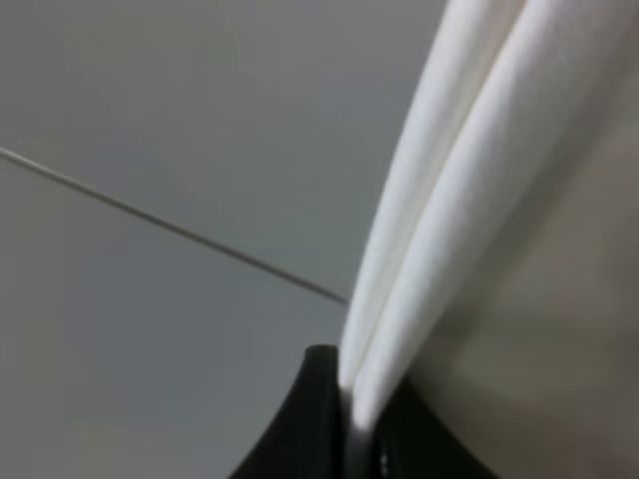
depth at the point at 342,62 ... 38.4 cm
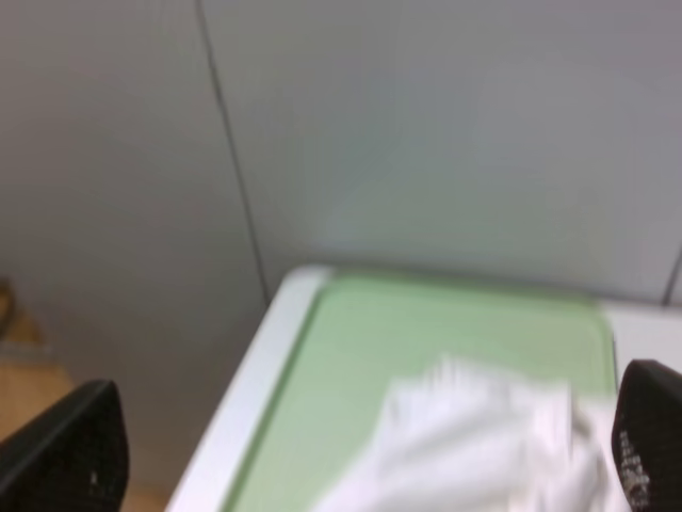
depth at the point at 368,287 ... 67.4 cm
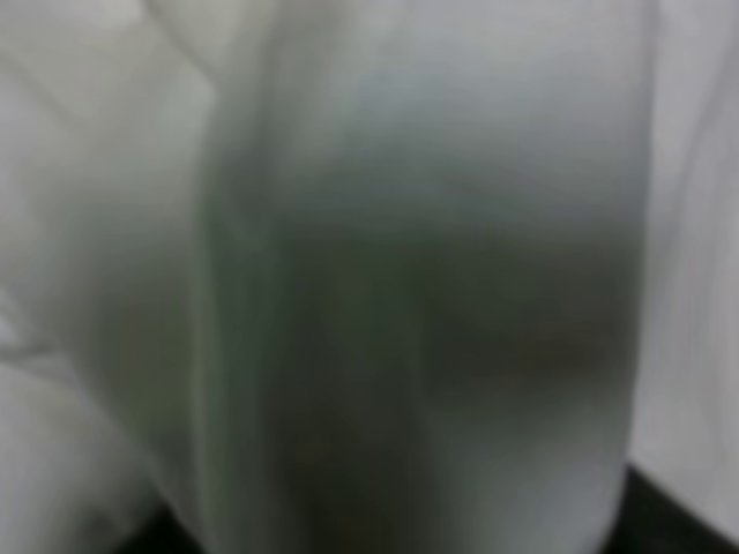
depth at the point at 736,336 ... 18.4 cm
